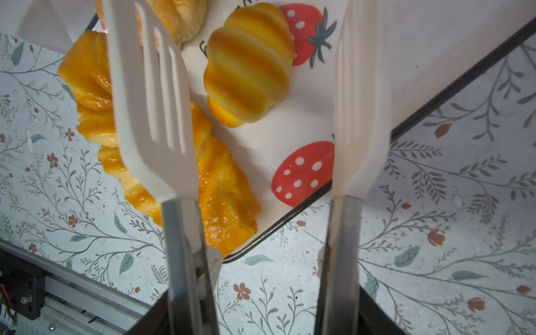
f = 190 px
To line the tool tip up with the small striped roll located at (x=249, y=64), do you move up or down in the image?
Up
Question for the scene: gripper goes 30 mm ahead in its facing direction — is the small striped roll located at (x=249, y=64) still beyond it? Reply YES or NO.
YES
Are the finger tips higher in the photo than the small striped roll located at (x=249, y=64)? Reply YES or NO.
NO
